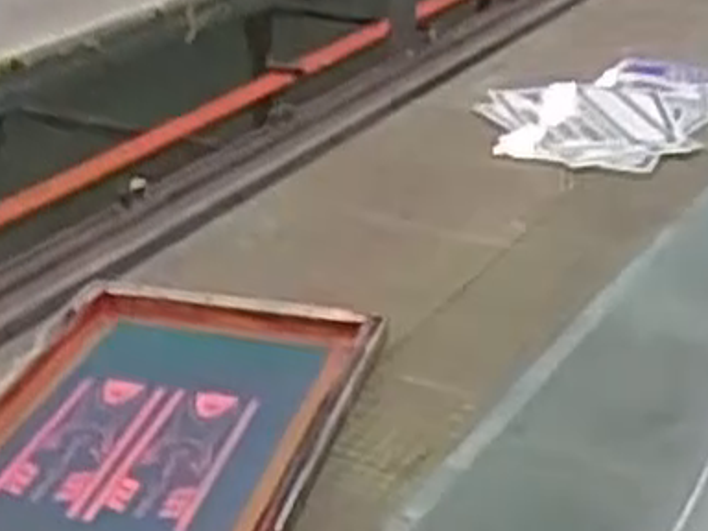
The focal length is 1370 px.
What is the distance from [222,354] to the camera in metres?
1.612

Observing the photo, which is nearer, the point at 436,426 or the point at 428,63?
the point at 436,426

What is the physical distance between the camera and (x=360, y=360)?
5.208ft

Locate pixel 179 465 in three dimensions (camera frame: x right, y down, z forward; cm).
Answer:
(-18.3, 21.0, 142.4)

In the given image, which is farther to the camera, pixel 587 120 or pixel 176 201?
pixel 587 120

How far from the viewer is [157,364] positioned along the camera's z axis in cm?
160.3

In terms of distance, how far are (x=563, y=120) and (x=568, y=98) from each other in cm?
6.1

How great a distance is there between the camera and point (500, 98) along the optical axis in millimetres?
2461

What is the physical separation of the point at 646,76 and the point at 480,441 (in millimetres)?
1373

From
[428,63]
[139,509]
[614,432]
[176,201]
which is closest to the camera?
[139,509]

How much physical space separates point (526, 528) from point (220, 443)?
1.112 feet

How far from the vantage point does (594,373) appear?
1559 millimetres

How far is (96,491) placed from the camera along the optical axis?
1375mm

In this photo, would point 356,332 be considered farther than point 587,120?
No

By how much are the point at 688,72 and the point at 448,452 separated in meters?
1.397

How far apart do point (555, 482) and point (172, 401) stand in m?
0.436

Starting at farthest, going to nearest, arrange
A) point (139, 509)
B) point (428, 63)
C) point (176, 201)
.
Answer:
point (428, 63), point (176, 201), point (139, 509)

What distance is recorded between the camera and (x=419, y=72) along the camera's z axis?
252.4 centimetres

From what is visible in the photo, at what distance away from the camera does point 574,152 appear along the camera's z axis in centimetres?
224.6

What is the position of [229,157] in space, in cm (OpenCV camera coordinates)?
(-18.9, -16.3, 207.3)

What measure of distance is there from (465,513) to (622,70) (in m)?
1.450

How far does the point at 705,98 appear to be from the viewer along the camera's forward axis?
2.482 m

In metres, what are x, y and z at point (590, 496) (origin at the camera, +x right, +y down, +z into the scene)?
(0.240, 0.235, 1.399)
